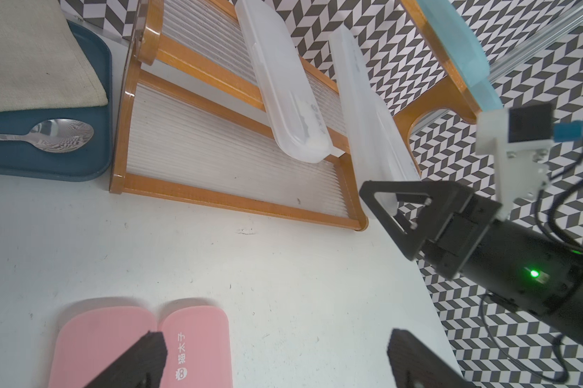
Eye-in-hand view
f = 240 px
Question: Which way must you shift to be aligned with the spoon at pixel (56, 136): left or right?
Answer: left

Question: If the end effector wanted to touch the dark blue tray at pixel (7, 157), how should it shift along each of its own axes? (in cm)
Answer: left: 24.3 centimeters, up: 2.2 centimeters, forward: 15.5 centimeters

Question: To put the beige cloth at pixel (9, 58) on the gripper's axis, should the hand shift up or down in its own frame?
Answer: up

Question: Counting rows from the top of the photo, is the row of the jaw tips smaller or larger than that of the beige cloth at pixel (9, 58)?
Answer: larger

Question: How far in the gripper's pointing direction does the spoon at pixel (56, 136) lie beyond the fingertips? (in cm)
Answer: 18.4 centimeters

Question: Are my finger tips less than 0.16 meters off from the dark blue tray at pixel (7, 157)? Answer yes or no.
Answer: no

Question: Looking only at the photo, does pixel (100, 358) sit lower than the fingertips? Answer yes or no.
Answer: yes

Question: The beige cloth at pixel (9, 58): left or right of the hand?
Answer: left

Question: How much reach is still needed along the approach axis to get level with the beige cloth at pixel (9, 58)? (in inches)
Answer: 8.7 inches

